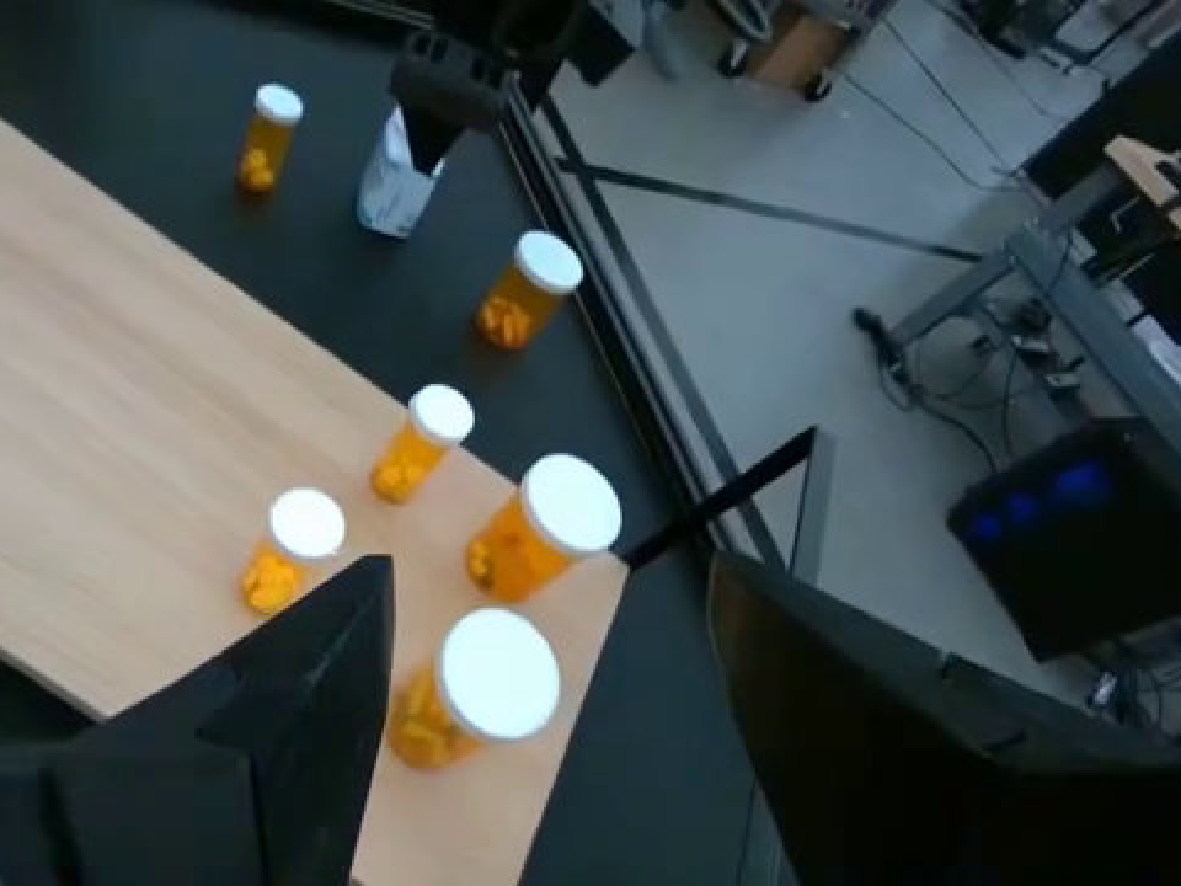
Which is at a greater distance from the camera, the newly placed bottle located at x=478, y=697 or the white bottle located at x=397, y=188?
The white bottle
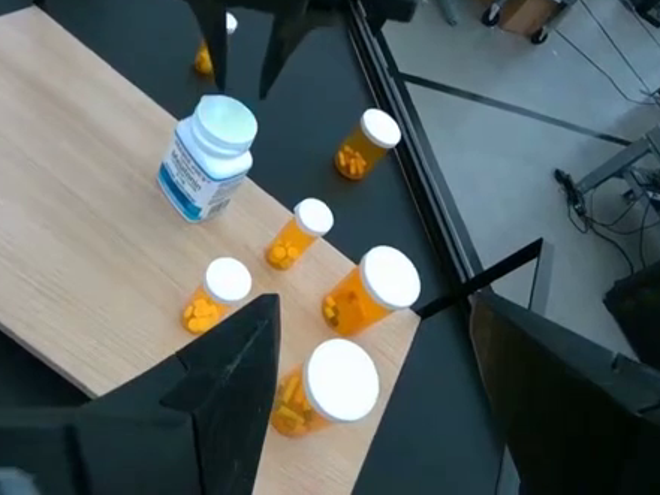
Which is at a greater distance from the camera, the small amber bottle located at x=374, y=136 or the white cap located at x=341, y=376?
The small amber bottle
